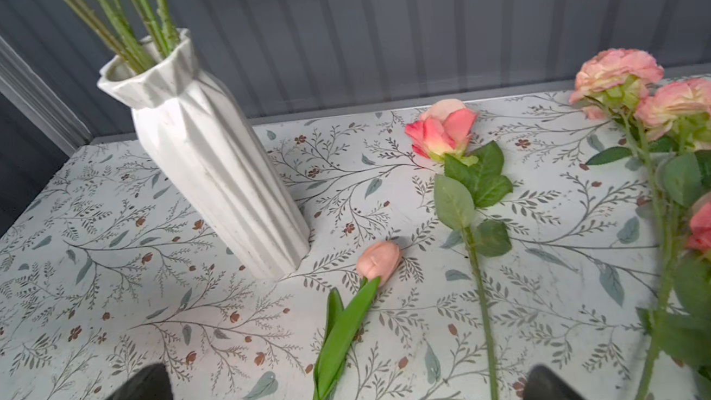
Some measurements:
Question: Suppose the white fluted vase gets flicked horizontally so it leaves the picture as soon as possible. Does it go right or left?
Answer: left

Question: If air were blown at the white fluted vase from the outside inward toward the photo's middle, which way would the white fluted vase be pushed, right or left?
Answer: right

